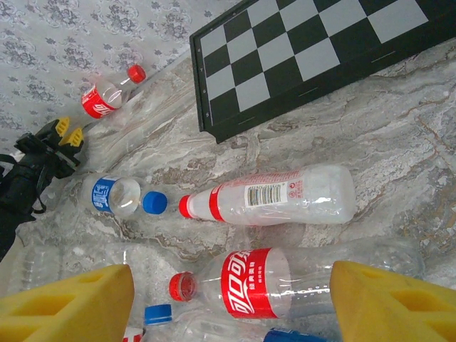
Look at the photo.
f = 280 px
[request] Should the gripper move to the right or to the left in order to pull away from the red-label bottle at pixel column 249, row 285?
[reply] left
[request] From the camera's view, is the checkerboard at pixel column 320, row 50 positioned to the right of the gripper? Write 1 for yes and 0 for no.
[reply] 1
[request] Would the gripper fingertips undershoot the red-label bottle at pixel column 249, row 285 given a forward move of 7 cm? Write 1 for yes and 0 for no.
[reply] 1
